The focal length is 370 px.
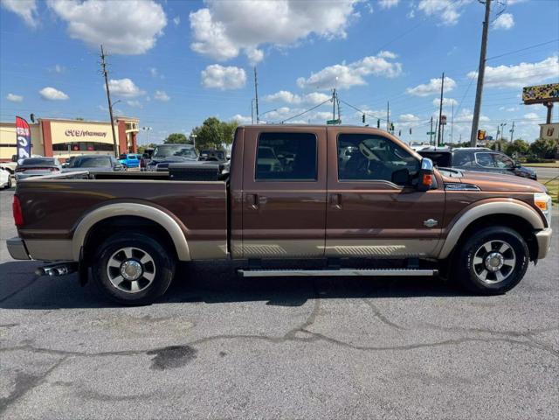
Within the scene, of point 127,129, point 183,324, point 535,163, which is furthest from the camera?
point 127,129

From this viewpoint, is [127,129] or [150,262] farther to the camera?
[127,129]

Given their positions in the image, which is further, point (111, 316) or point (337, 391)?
point (111, 316)

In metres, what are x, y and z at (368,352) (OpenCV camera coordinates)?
(0.76, 1.22, 3.17)

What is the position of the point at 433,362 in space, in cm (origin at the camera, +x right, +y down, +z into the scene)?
(126, 125, 301)

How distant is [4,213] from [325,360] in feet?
37.3

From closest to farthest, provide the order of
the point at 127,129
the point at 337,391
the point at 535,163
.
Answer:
the point at 337,391, the point at 535,163, the point at 127,129

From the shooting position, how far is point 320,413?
242 centimetres

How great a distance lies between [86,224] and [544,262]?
6.38m

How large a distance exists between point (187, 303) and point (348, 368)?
206 centimetres

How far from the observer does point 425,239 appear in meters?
4.15

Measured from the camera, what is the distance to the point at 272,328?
11.8 ft

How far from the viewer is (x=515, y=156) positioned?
2252 centimetres

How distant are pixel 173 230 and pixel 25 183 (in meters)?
1.55

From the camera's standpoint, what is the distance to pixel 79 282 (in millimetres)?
4047

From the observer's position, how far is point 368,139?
4.10 m

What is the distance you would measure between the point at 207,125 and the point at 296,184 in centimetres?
7818

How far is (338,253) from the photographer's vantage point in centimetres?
412

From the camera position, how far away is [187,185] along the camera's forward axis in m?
3.89

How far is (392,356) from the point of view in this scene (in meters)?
3.11

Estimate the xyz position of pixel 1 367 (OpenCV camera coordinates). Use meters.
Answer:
(-2.21, 1.26, 2.93)

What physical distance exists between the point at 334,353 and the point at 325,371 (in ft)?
0.93

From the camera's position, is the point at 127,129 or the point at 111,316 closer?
the point at 111,316
